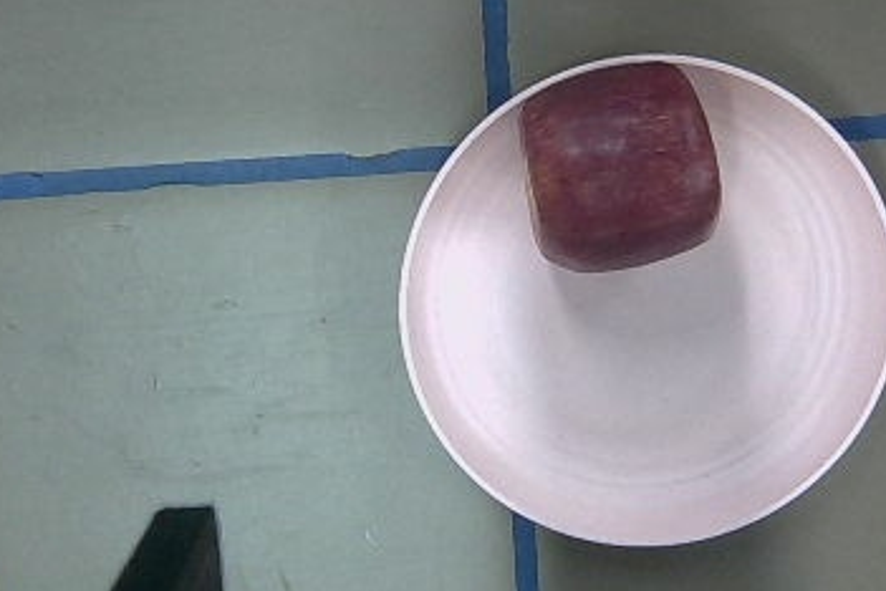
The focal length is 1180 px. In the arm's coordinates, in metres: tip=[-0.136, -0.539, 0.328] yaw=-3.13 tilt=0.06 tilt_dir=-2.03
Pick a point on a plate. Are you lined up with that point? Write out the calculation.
Plate: pixel (649, 405)
Where the gripper would land: (512, 224)
Offset right in the picture ≈ 0.057 m
Offset up in the picture ≈ -0.078 m
Picture right, in the arm's axes = (cos(yaw), sin(yaw)) = (cos(-3.13), sin(-3.13)) = (-1.000, -0.012)
Picture up, in the arm's axes = (-sin(yaw), cos(yaw)) = (0.012, -1.000)
Move = offset right × picture right + offset up × picture up = 0.057 × (-1.000, -0.012) + (-0.078) × (0.012, -1.000) = (-0.058, 0.077) m
Target = tip + move = (-0.136, -0.539) + (-0.058, 0.077) = (-0.194, -0.462) m
Length of the move = √((-0.058)² + 0.077²) = 0.096 m
Lined up (within 0.02 m)? 0.096 ≥ 0.02, so no
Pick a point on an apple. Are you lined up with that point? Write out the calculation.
Apple: pixel (622, 162)
Where the gripper would land: (512, 224)
Offset right in the picture ≈ 0.035 m
Offset up in the picture ≈ 0.030 m
Picture right, in the arm's axes = (cos(yaw), sin(yaw)) = (cos(-3.13), sin(-3.13)) = (-1.000, -0.012)
Picture up, in the arm's axes = (-sin(yaw), cos(yaw)) = (0.012, -1.000)
Move = offset right × picture right + offset up × picture up = 0.035 × (-1.000, -0.012) + 0.030 × (0.012, -1.000) = (-0.035, -0.030) m
Target = tip + move = (-0.136, -0.539) + (-0.035, -0.030) = (-0.171, -0.569) m
Length of the move = √((-0.035)² + (-0.030)²) = 0.046 m
Lined up (within 0.02 m)? 0.046 ≥ 0.02, so no
